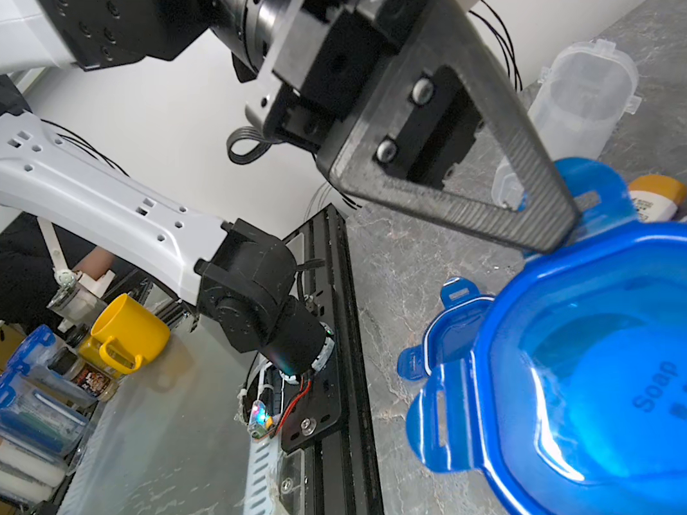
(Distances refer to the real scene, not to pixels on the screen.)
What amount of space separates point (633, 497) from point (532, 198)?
8.1cm

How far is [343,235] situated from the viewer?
2.127ft

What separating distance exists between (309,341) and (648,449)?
0.341 meters

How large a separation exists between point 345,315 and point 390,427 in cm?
16.3

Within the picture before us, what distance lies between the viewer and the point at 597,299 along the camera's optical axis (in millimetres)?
125

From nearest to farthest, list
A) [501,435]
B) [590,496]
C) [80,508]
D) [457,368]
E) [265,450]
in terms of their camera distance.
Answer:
[590,496] → [501,435] → [457,368] → [265,450] → [80,508]

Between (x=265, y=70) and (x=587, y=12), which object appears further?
(x=587, y=12)

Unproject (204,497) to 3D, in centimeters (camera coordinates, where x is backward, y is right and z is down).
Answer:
(-41.4, -13.8, 22.4)

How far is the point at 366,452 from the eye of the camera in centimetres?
34.1

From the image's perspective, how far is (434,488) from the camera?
10.91 inches

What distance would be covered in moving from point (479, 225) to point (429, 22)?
0.204 ft

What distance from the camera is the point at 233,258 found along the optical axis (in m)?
0.380

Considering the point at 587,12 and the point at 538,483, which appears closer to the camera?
the point at 538,483

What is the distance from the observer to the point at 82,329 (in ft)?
2.459

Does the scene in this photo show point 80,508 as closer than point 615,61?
No

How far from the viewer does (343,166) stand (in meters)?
0.160

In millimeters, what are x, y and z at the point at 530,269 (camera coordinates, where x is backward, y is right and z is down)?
(-138, 61, 4)

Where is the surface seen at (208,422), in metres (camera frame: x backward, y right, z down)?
(-0.506, -0.160, 0.185)

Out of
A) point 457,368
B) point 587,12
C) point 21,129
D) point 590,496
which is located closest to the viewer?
point 590,496

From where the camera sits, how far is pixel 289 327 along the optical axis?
41.0cm

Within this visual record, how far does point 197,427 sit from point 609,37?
65.8cm

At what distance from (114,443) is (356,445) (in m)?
0.463

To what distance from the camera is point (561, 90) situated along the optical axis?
386 mm
